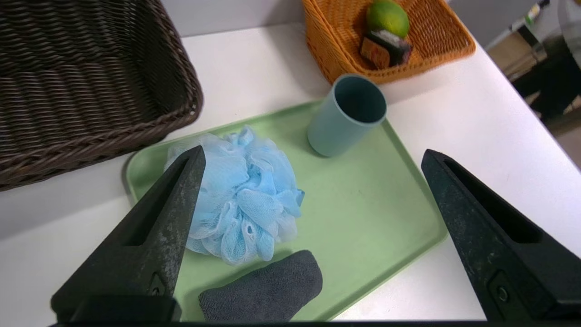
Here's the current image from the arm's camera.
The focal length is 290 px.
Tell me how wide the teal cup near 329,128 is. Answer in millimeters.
About 65 mm across.
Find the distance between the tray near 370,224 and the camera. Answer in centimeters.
Its depth is about 40.1 cm.
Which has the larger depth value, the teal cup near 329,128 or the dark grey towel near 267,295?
The teal cup is further.
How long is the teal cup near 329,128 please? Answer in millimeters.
Roughly 113 mm at its longest.
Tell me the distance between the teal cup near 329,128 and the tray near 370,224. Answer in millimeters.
Straight line: 145 mm.
